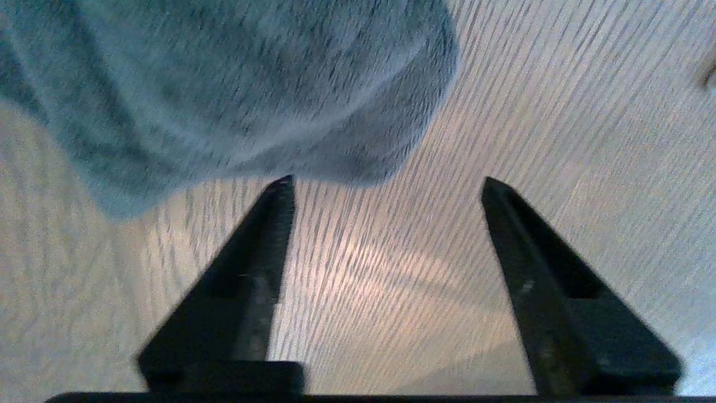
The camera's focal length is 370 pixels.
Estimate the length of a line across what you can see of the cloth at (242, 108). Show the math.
Physical span ≈ 18.1 cm
Endpoints: (23, 108), (436, 108)
Span in the image = 436 − 23 = 413 px
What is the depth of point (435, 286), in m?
0.255
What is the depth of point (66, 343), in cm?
25.8
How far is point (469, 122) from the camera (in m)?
0.181
